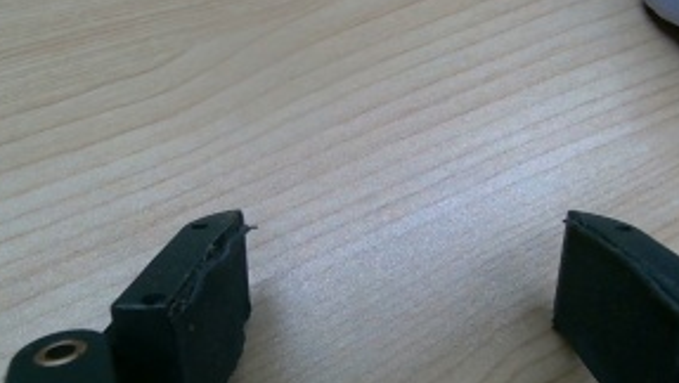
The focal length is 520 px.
- how far away is pixel (337, 360) from the camera in this shot
Tell me briefly.
- Looks like 101 millimetres.
- Estimate depth: pixel (516, 102). Tell me briefly.
- It's 137 millimetres away.
- Compute the depth of pixel (57, 112) in camera coordinates. Tell me briefly.
- I'd estimate 139 millimetres.
- Estimate the true distance between pixel (516, 102) and pixel (100, 185). Tell me briefly.
- 108 millimetres
- Estimate the distance between the camera and pixel (100, 185). Tell me briefly.
- The depth is 126 millimetres.
- Is pixel (611, 31) nearer than 200 millimetres to the camera or not? Return a boolean.
- True
- What's the depth of pixel (100, 86) in this frame? Tell me briefly.
- It's roughly 144 millimetres from the lens.
